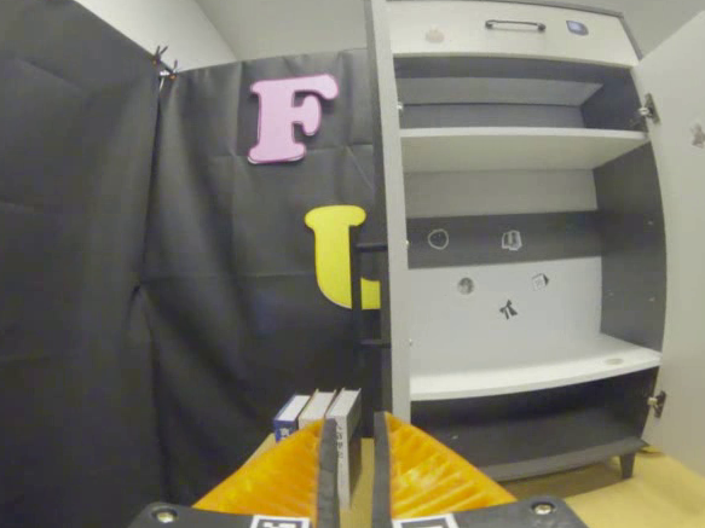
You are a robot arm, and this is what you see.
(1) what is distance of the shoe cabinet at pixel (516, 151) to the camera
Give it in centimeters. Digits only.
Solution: 62.9
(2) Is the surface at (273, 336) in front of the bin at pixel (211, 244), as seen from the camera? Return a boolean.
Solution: not in the image
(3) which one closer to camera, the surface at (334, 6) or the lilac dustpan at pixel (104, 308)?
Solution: no lilac dustpan in this image
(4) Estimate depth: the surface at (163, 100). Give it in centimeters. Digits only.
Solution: 113.6
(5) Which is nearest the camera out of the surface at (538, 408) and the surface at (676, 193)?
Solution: surface at (676, 193)
